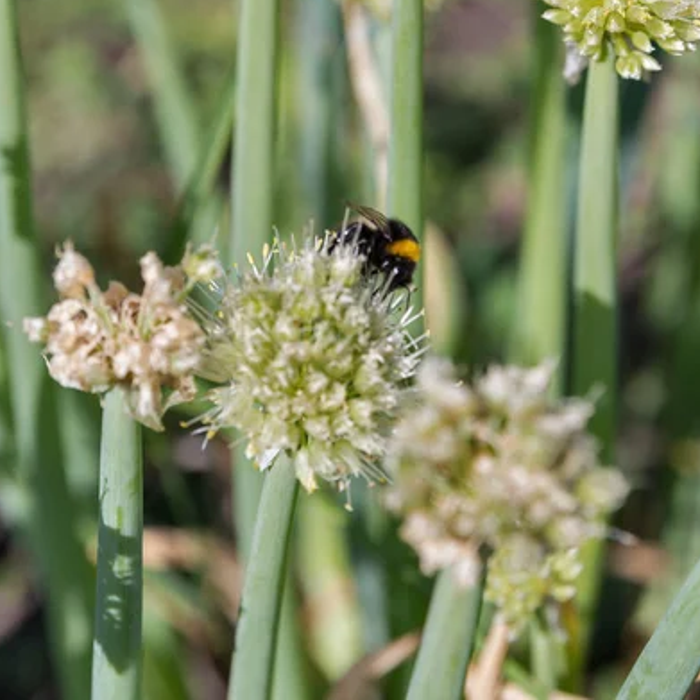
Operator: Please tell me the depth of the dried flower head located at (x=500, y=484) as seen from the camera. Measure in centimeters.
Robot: 31.6 centimeters
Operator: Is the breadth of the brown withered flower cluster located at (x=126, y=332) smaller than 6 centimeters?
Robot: yes
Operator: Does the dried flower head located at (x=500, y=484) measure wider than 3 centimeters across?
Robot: yes
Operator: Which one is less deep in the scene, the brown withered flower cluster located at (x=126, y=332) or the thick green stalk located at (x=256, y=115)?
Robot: the brown withered flower cluster
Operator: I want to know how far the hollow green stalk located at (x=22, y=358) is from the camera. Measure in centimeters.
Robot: 46.3 centimeters
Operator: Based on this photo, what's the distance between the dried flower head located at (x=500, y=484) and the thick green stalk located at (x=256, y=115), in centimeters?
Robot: 14.3 centimeters
